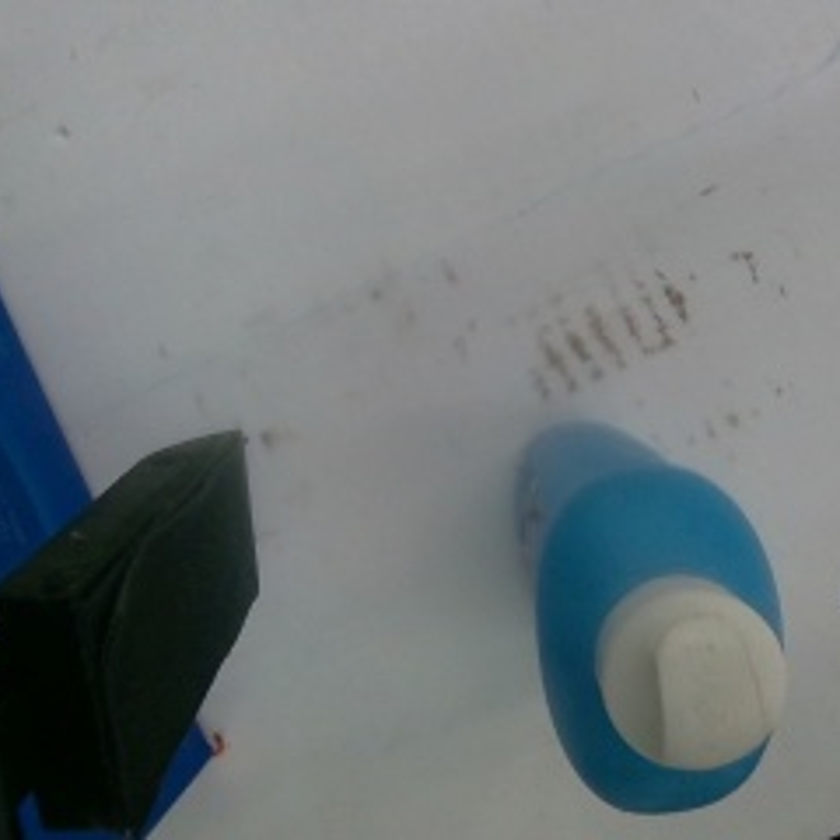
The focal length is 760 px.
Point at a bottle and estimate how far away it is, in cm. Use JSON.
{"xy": [656, 586], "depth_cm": 14.0}
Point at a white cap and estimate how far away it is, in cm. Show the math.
Pixel: (691, 666)
Edge pixels: (693, 579), (693, 768)
Size in pixels = 768 − 579 = 189 px
Actual size ≈ 3.2 cm
Distance from the camera = focal length × actual size ÷ size in pixels = 760 × 3.2 ÷ 189 = 12.9 cm
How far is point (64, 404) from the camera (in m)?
0.323
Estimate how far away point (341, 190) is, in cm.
31.8
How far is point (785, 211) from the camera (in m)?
0.315
